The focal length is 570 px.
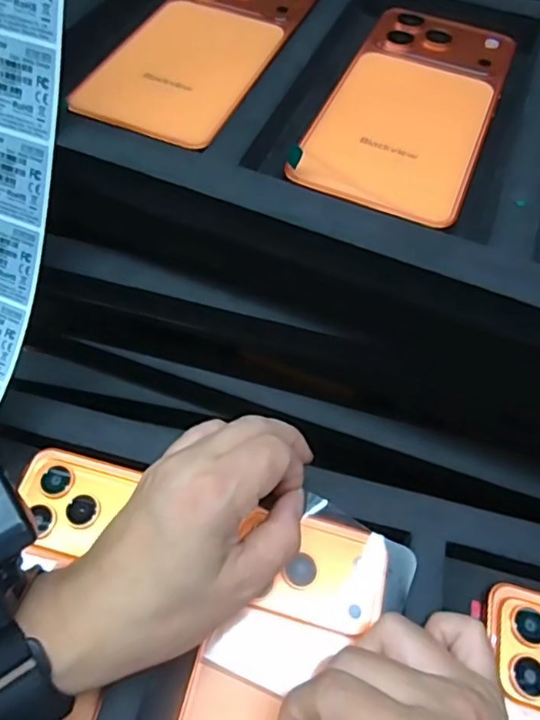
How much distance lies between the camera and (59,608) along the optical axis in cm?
21.4

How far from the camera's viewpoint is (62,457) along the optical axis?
0.969 ft

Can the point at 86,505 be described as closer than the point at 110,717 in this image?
No

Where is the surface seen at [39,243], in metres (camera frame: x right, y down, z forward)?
(-0.102, -0.051, 0.245)

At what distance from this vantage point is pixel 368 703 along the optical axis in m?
0.203

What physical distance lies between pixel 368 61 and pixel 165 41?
0.350 ft

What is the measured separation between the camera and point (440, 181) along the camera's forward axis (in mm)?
244

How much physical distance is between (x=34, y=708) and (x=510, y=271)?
0.752ft

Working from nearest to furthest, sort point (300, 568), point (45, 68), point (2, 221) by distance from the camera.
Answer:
point (45, 68)
point (2, 221)
point (300, 568)

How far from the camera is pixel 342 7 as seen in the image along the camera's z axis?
290 mm

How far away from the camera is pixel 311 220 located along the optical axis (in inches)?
8.46

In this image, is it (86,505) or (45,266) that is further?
(86,505)

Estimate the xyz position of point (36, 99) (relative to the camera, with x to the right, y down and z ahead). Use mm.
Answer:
(-94, -105, 221)

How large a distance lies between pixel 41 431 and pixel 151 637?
0.398 feet

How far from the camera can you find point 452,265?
20.9 cm

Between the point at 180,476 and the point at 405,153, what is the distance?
0.561 feet

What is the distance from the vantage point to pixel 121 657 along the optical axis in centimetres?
21.2

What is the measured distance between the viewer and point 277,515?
0.824 feet

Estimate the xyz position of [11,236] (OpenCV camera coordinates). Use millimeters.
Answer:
(-115, -55, 248)

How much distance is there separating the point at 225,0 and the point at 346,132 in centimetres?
13.0

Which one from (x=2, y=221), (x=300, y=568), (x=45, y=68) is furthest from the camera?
(x=300, y=568)

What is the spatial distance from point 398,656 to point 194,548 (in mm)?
94

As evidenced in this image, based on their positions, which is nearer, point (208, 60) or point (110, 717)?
point (110, 717)
